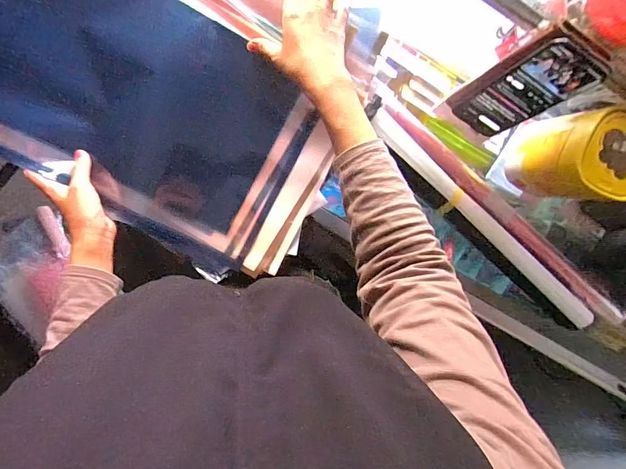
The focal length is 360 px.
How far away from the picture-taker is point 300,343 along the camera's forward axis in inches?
11.10

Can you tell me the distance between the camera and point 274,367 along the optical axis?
250mm

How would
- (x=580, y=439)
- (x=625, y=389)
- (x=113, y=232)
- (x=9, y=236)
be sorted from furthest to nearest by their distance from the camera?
(x=580, y=439)
(x=9, y=236)
(x=625, y=389)
(x=113, y=232)

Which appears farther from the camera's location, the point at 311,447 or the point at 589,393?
the point at 589,393

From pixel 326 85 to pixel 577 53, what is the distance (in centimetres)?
25.9

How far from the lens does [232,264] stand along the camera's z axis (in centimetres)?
49.5

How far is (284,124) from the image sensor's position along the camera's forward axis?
485mm

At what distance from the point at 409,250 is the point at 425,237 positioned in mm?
21

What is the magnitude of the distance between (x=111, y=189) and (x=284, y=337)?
1.117 feet

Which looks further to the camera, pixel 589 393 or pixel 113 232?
pixel 589 393

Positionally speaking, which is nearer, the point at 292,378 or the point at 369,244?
the point at 292,378

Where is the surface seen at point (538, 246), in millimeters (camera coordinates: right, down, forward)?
(345, 18, 600)

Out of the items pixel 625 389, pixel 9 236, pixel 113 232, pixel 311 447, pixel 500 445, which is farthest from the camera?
pixel 9 236

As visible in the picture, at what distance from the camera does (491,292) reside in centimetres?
73.5

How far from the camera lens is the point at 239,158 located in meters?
0.491

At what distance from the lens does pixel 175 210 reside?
48.7cm

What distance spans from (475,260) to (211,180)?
0.537 m

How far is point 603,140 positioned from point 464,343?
381mm

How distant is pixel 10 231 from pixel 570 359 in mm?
1219

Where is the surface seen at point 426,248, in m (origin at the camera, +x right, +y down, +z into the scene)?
(0.111, 0.014, 0.374)

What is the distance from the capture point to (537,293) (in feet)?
2.063

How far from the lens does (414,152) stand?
54.1 cm

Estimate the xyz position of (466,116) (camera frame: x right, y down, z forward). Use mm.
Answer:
(212, -167, 534)
